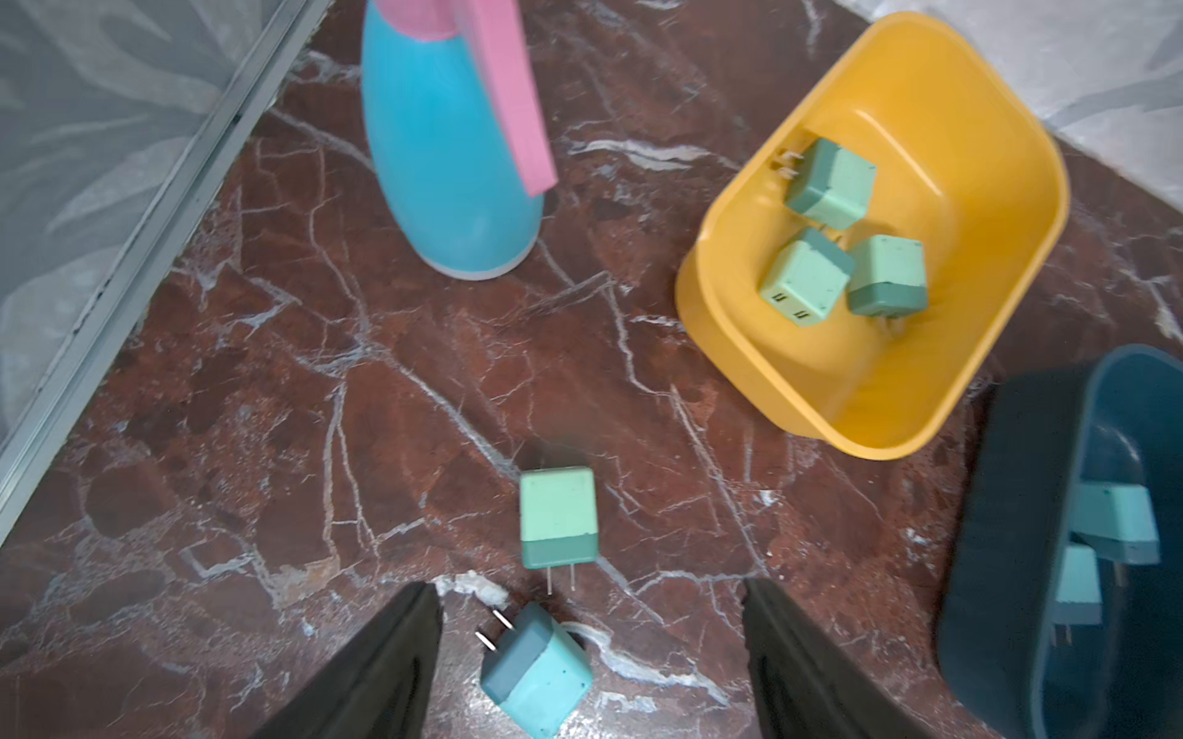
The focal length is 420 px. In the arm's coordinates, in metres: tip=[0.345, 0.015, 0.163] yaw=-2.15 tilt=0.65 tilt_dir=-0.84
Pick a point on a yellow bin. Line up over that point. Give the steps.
Yellow bin: pixel (860, 383)
Spot straight below the gripper: (543, 509)
Gap right in the image ≈ 0.214 m
Gap up in the image ≈ 0.068 m
Image right, in the arm's axes = (cos(yaw), sin(yaw)) = (cos(-2.15), sin(-2.15)) = (-0.547, -0.837)
Image up, in the arm's axes = (-sin(yaw), cos(yaw)) = (0.837, -0.547)
Move = gap right · image right + gap up · image up = 0.214 · (-0.547, -0.837) + 0.068 · (0.837, -0.547) = (-0.060, -0.216) m
New position = tip + move = (0.345, 0.015) + (-0.060, -0.216) = (0.285, -0.201) m
Distance to move = √((-0.060)² + (-0.216)²) = 0.224 m
Lined up to begin with (within 0.02 m)? 0.224 ≥ 0.02, so no
